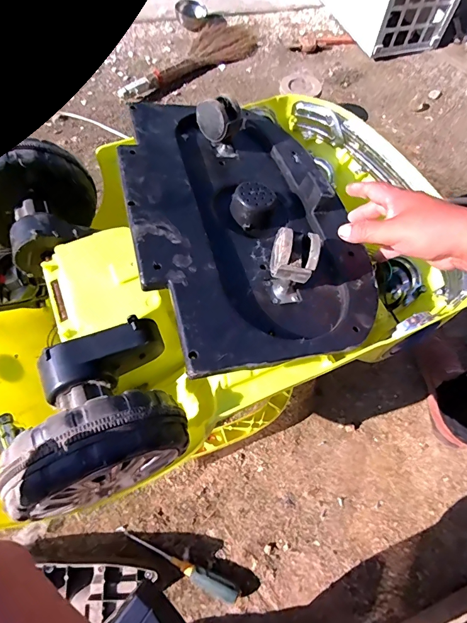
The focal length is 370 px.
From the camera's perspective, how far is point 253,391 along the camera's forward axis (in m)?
0.397

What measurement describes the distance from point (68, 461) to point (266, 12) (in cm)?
180.6

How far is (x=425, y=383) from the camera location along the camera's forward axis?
842 millimetres

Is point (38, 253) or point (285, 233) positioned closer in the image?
point (285, 233)

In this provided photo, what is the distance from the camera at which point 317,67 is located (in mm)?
1365

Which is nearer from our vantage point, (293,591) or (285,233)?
(285,233)

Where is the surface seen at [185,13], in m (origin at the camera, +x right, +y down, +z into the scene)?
(-0.182, -1.129, 1.392)

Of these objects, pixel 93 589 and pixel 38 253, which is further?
pixel 93 589

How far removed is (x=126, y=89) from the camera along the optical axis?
3.900 feet

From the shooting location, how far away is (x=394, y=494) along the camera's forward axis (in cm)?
72.1

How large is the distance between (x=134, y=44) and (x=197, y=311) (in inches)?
57.35

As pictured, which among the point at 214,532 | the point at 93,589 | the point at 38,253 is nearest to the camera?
the point at 38,253

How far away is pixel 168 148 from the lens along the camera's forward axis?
48.2 centimetres

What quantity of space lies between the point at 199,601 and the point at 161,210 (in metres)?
0.655

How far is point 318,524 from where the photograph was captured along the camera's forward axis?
69.1 cm

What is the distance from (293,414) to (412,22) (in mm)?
1446

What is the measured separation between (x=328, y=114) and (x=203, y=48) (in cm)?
96.2

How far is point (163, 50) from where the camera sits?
1.371 metres

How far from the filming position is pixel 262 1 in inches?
59.49

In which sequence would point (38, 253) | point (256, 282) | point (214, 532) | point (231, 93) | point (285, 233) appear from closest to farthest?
1. point (285, 233)
2. point (256, 282)
3. point (38, 253)
4. point (214, 532)
5. point (231, 93)

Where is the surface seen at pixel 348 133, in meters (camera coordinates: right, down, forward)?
(0.185, -0.288, 0.593)

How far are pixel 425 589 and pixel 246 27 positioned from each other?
1765 millimetres

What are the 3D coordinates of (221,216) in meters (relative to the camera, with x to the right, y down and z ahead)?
(-0.015, -0.120, 0.463)
